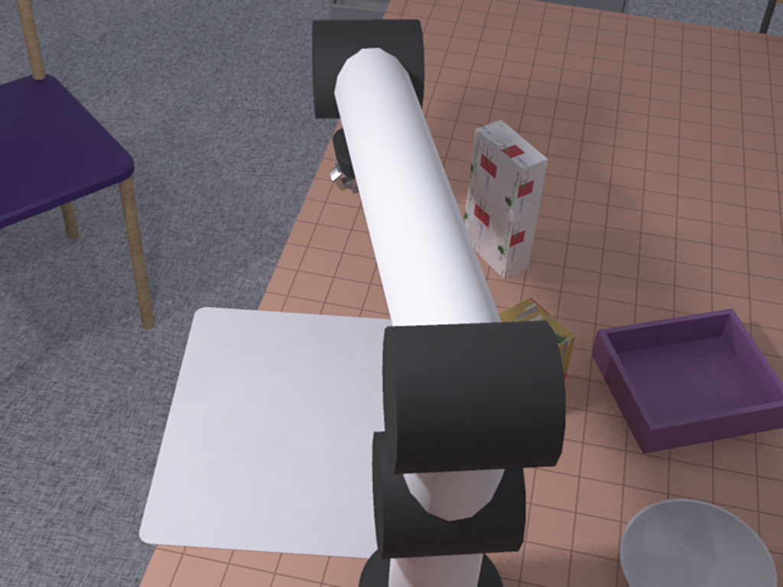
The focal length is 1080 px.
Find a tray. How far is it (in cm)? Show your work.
Pixel: (689, 380)
Edge pixels: (611, 393), (769, 364)
Size in the image = sqrt((769 - 611)**2 + (393 - 364)**2) = 161 px
Physical size ~ 18.3 cm
Depth = focal length * physical size / size in the image = 1080 * 18.3 / 161 = 122.8 cm
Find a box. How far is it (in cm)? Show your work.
Pixel: (504, 197)
Edge pixels: (495, 270), (513, 130)
Size in the image = sqrt((513 - 495)**2 + (270 - 130)**2) = 141 px
Physical size ~ 18.5 cm
Depth = focal length * physical size / size in the image = 1080 * 18.5 / 141 = 141.7 cm
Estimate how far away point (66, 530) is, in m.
2.07
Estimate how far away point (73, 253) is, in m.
2.63
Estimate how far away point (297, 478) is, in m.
1.15
